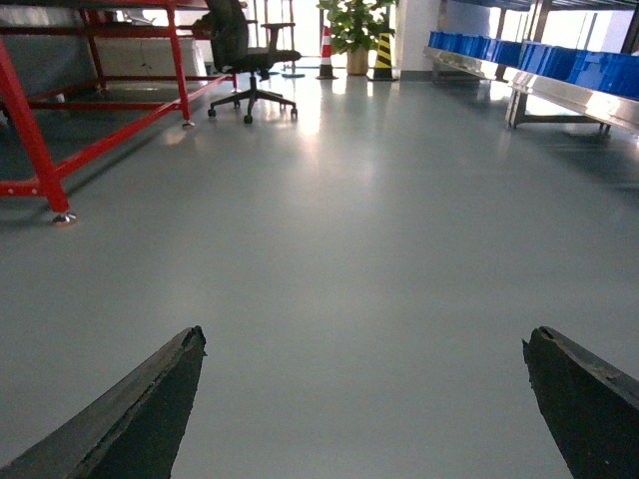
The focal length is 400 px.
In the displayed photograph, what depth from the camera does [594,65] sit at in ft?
5.686

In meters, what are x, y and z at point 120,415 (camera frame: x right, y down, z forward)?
(-0.036, 0.029, 0.069)

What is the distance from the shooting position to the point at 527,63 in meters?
2.247

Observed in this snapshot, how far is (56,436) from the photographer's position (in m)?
0.067

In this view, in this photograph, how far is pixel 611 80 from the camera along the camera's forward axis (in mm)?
1641

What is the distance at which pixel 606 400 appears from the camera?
0.241ft

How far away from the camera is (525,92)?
7.385 feet

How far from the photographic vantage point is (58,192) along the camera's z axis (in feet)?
4.635

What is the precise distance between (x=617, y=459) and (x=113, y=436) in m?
0.089

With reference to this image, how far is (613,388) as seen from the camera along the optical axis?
0.074 metres

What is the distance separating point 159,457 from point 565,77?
2443 millimetres

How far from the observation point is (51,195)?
140.0cm

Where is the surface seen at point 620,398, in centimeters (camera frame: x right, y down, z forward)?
(5.3, 2.7, 7.1)

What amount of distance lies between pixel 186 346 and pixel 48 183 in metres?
1.603

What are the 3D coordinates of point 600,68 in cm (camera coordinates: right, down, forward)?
(117.5, -76.8, 170.0)
